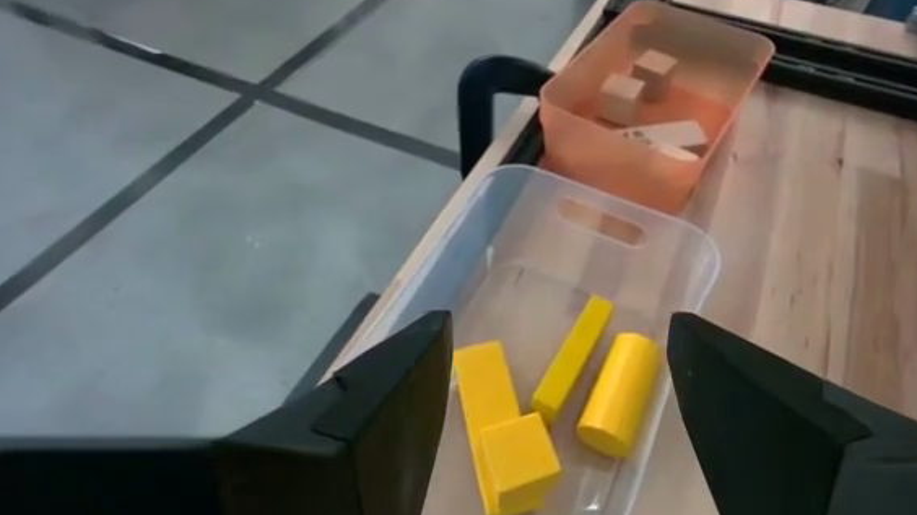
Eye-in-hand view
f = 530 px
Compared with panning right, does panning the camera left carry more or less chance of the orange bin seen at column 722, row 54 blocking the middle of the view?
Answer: Less.
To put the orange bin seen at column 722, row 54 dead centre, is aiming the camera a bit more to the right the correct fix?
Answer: Yes.
